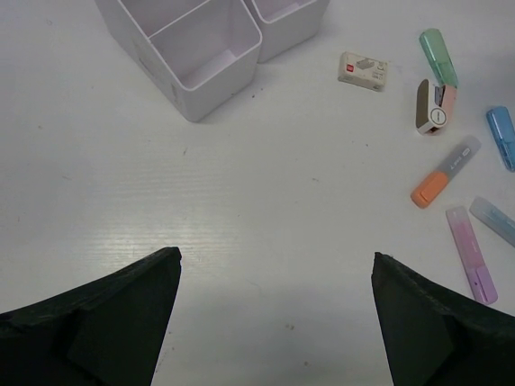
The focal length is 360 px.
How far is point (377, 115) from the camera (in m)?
0.422
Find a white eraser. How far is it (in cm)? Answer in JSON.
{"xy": [361, 71], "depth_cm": 40.8}
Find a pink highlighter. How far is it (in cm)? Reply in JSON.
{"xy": [481, 282], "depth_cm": 40.3}
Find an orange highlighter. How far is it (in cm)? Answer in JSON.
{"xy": [425, 193], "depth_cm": 40.1}
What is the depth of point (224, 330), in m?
0.350
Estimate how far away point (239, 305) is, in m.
0.356
